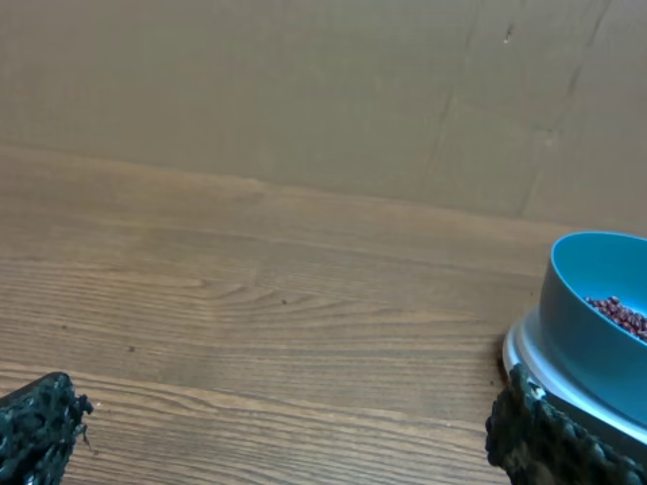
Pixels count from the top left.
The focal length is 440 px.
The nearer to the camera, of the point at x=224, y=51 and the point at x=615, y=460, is the point at x=615, y=460.
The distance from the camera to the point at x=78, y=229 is 42.7 centimetres.
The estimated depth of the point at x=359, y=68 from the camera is 54.3 centimetres.
